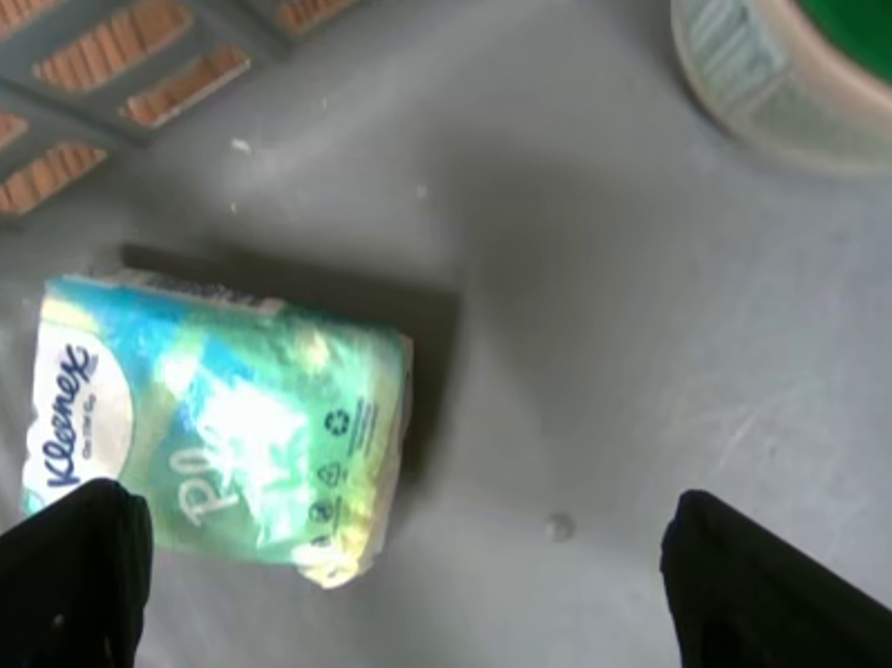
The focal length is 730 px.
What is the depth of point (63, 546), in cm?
7.8
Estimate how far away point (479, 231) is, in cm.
15.7
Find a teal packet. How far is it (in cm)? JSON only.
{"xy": [222, 398], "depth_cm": 13.3}
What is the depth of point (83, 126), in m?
0.14
